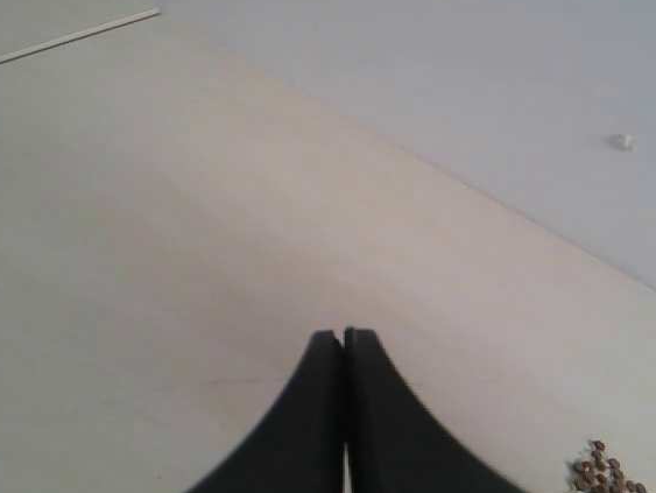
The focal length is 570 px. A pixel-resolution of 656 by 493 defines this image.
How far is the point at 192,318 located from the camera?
1.151ft

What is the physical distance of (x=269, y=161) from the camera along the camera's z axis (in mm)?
516

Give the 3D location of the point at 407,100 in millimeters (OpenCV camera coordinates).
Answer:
(84, -155, 603)

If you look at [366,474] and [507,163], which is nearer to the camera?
[366,474]

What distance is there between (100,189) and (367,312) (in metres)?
0.21

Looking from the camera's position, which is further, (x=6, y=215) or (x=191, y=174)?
(x=191, y=174)

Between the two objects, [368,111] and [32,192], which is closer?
[32,192]

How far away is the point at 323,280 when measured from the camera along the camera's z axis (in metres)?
0.42

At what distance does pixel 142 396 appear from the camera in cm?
30.2

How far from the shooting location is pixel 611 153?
565 millimetres

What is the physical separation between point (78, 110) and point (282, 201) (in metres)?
0.18

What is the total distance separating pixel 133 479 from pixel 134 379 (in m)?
0.05

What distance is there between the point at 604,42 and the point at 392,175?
0.744 feet

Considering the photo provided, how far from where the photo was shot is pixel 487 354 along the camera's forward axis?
438mm

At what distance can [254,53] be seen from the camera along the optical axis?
2.081ft

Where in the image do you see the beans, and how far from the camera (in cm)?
(609, 484), 39.0 cm

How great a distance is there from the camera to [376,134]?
0.64 m

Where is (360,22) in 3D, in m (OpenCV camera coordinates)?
(0.033, -0.225, 0.569)
